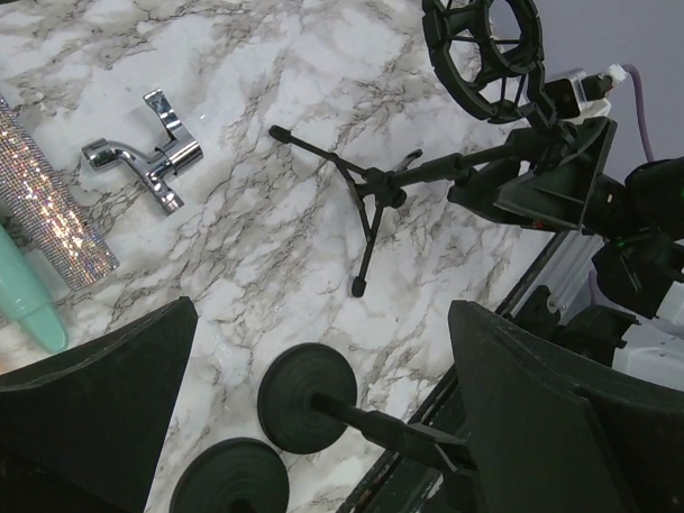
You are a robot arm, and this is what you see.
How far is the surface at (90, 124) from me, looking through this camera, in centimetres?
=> 35.6 centimetres from the camera.
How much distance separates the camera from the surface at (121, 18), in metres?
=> 0.373 metres, roughly.
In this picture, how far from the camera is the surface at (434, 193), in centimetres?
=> I'd estimate 56.8 centimetres.
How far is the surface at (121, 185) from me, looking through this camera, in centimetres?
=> Somewhere near 36.7 centimetres.
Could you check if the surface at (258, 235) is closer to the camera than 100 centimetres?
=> Yes
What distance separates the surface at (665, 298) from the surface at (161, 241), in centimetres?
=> Roughly 46.4 centimetres in a straight line.
